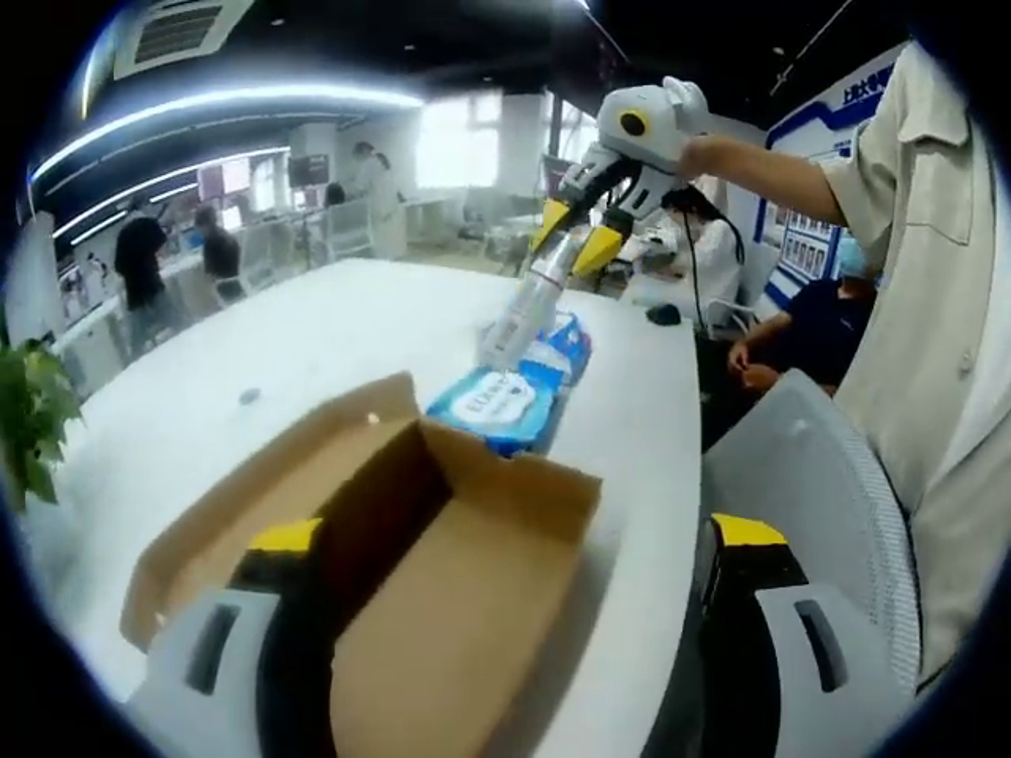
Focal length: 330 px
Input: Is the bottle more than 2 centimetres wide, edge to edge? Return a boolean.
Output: true
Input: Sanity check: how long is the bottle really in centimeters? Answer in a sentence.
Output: It's about 12.0 centimetres long.
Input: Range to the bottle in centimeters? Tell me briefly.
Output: About 24.8 centimetres from the camera.
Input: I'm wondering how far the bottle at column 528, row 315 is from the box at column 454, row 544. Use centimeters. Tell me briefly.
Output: roughly 19.7 centimetres
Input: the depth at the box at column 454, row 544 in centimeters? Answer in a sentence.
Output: The camera is 25.3 centimetres from the box at column 454, row 544.
